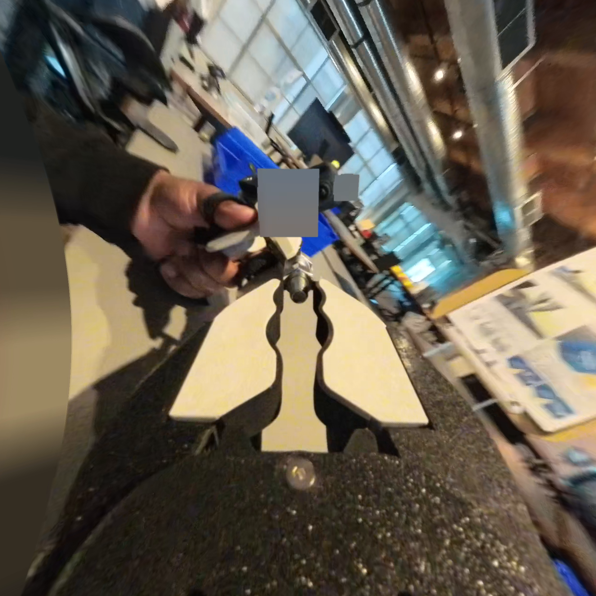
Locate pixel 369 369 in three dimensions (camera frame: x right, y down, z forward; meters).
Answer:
(0.021, 0.021, 0.075)

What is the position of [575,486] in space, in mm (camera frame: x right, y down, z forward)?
(1803, 1221, 1622)

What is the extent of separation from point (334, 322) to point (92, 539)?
0.077 meters

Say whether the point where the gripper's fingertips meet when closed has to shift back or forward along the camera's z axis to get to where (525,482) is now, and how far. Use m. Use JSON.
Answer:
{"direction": "forward", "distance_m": 1.218}

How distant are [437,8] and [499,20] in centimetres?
185.1

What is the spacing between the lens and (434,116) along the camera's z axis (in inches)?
195.22

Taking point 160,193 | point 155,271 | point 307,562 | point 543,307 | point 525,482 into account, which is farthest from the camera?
point 525,482

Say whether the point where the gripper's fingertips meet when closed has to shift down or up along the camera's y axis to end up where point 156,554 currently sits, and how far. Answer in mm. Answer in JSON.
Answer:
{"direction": "down", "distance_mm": 51}

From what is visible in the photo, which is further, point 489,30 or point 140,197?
point 489,30

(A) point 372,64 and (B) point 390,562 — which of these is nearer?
(B) point 390,562

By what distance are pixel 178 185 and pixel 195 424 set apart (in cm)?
20.9

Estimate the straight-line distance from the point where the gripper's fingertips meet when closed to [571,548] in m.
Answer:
1.825

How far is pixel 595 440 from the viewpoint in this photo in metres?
2.743

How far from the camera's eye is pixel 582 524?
57.29 inches

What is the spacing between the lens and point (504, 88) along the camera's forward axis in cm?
245.8

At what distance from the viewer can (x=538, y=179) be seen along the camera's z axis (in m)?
3.863

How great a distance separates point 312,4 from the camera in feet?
14.922

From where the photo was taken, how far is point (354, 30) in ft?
13.322

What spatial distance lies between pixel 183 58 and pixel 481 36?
97.91 inches

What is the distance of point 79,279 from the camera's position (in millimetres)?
186

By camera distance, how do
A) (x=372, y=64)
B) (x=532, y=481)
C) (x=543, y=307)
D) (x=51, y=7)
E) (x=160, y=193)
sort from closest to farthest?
1. (x=160, y=193)
2. (x=51, y=7)
3. (x=543, y=307)
4. (x=532, y=481)
5. (x=372, y=64)

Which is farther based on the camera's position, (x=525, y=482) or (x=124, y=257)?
(x=525, y=482)

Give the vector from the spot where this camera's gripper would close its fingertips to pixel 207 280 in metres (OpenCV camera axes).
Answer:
(-0.078, -0.004, 0.075)

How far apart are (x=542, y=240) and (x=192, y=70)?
6064mm

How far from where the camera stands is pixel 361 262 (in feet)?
10.100

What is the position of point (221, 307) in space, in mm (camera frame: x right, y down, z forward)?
(-88, 11, 285)

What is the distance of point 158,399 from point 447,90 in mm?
5737
